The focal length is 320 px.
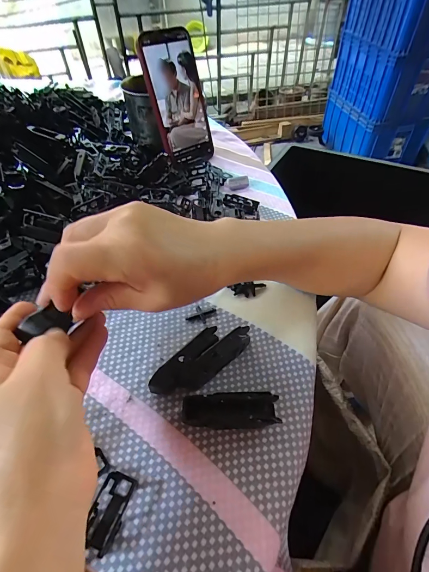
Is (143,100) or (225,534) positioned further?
(143,100)

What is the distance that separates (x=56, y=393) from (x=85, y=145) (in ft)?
1.296

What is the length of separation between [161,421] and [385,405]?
30.0 centimetres

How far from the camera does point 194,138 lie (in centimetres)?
46.0

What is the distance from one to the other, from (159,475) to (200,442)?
0.105 ft

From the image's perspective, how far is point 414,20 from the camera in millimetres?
1642

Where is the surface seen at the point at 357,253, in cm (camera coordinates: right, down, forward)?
(12.6, -2.9, 28.0)

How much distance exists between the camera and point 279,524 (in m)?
0.189

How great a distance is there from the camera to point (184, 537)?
0.603 ft

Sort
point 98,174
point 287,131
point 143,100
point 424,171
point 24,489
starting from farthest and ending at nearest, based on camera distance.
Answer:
1. point 287,131
2. point 424,171
3. point 143,100
4. point 98,174
5. point 24,489

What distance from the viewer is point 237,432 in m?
0.221

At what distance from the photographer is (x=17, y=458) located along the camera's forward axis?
0.405ft

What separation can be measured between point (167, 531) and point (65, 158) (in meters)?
0.401

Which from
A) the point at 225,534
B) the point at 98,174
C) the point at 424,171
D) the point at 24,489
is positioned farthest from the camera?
the point at 424,171

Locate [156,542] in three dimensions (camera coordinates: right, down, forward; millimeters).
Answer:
(-33, 146, 183)

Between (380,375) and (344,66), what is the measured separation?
2.189 meters

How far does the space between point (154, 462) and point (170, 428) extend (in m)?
0.023

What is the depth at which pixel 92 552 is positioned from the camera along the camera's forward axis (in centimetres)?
18.1

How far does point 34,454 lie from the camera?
12.6 centimetres

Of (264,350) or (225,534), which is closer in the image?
(225,534)

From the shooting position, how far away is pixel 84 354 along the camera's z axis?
0.682 feet

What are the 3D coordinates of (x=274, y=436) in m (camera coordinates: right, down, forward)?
(0.041, 0.103, 0.219)

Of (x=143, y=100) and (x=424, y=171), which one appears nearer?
(x=143, y=100)
